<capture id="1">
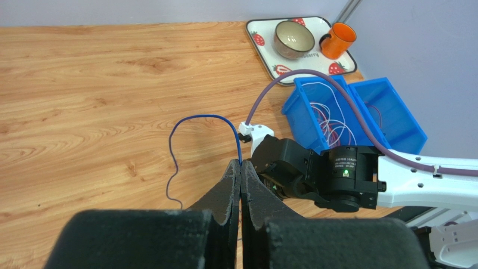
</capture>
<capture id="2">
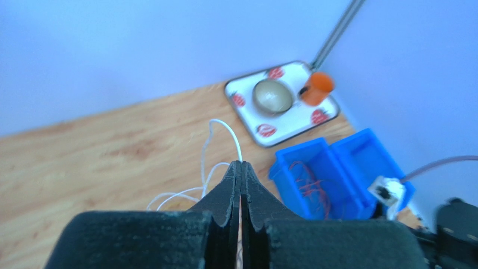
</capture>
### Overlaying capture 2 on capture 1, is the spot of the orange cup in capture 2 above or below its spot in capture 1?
below

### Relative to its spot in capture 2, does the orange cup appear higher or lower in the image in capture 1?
higher

